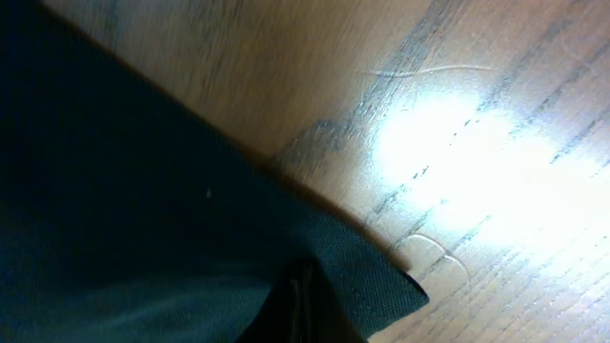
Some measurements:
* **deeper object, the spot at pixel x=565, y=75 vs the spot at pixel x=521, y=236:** The spot at pixel x=521, y=236
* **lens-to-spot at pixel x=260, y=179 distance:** 8.1 centimeters
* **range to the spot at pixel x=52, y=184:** 7.8 centimeters
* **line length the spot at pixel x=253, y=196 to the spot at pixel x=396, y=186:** 3.9 centimeters
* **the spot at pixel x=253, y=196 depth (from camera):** 8.3 centimeters
